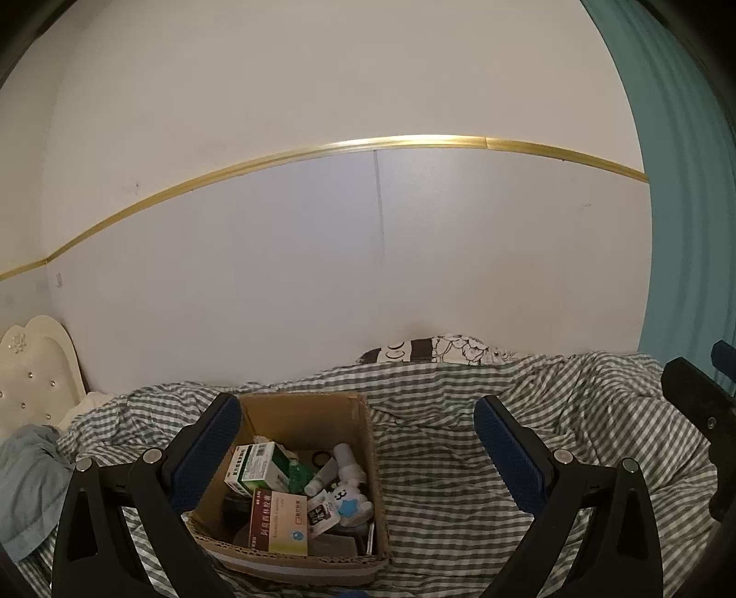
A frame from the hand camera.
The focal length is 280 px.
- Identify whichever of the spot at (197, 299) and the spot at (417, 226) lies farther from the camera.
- The spot at (197, 299).
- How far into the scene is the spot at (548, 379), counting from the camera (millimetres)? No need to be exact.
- 480mm.
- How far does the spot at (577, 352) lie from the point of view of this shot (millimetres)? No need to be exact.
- 526mm.
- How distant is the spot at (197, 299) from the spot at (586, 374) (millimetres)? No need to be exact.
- 868mm.
